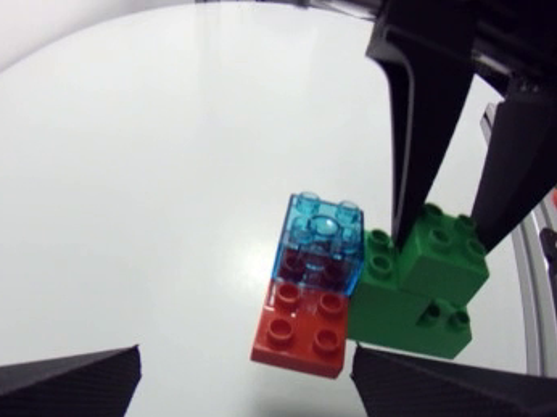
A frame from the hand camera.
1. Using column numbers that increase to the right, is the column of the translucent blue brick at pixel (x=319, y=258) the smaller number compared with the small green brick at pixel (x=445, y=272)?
yes
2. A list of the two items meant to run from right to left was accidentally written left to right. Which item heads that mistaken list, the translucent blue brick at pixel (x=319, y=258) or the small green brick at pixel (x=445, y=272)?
the translucent blue brick
